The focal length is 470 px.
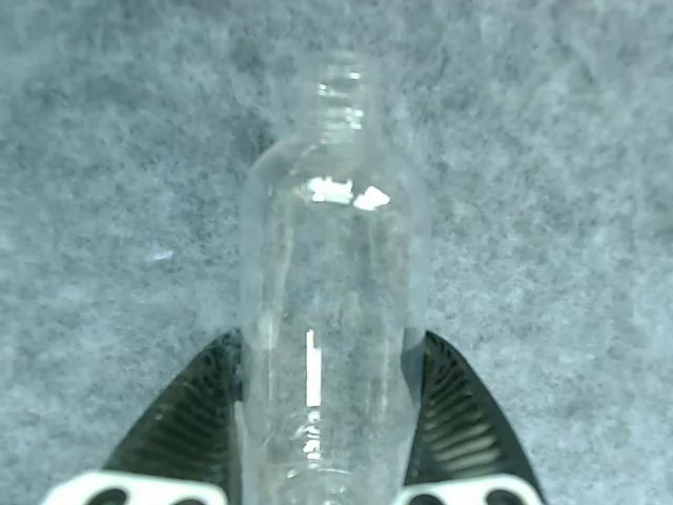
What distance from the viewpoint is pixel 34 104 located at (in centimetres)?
11.6

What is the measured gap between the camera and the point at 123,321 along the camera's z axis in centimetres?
12.8

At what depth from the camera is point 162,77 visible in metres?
0.115

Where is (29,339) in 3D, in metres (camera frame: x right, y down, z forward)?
(-0.085, 0.023, 0.127)

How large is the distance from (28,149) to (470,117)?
0.110m

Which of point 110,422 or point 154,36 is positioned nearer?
point 154,36

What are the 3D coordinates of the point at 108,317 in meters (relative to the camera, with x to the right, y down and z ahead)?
(-0.064, 0.017, 0.127)

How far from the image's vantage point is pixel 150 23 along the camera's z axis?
0.112 metres

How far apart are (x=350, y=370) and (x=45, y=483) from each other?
9.7 centimetres

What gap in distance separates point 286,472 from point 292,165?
79 mm

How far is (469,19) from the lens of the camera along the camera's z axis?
0.369ft

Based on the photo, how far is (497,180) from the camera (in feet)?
0.393

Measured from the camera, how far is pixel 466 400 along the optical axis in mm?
96

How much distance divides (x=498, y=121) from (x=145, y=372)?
4.49 inches

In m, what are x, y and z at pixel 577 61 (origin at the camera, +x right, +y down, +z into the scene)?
(0.055, -0.046, 0.115)

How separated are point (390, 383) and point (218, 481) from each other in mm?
53

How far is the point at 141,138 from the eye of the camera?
11.8 centimetres

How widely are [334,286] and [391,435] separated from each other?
0.143 feet

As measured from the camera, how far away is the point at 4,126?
0.117 m
